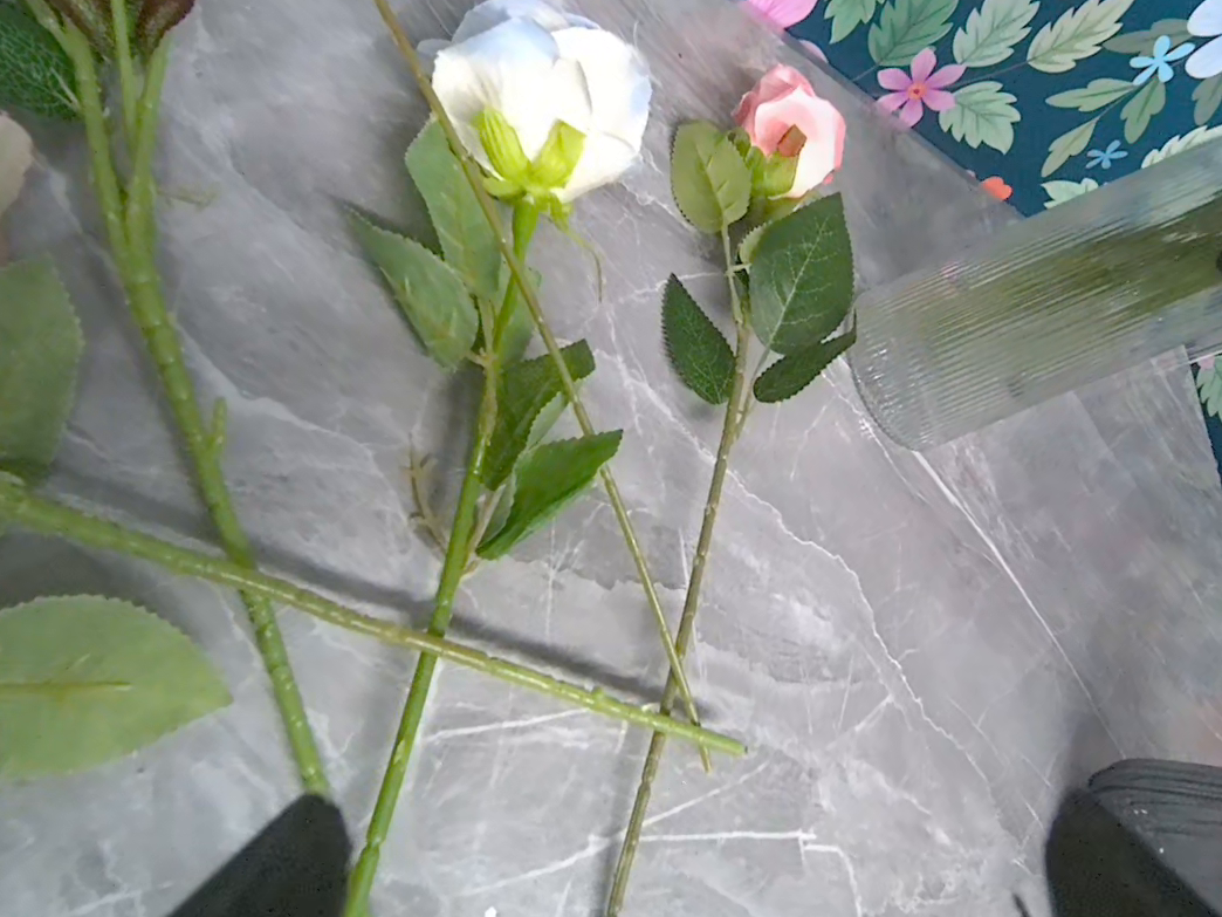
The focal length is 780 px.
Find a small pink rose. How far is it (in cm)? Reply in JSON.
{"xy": [789, 122], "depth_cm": 35.8}
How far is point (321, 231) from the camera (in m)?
0.242
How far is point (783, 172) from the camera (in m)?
0.352
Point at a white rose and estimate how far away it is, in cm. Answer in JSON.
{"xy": [531, 63], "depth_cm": 24.9}
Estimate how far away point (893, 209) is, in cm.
47.4
